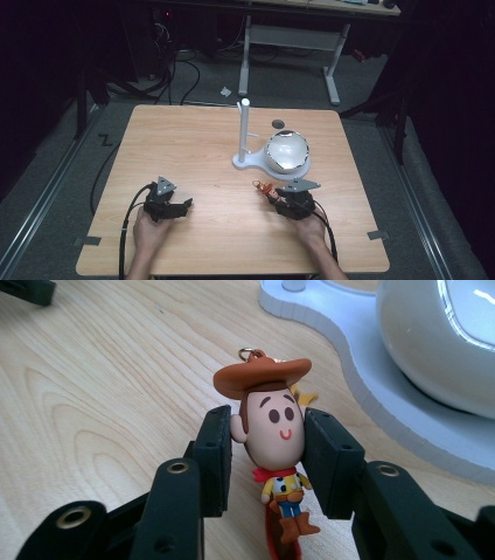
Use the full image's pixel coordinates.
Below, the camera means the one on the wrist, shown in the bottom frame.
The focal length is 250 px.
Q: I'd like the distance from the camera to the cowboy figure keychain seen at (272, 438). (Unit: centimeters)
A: 9.1
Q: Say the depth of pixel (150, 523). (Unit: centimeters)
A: 5.2
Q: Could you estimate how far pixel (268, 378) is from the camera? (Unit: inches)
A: 3.7
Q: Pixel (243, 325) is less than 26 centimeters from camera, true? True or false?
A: true
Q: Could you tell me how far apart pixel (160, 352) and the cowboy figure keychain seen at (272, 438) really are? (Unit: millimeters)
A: 136
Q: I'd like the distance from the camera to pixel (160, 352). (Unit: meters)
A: 0.190
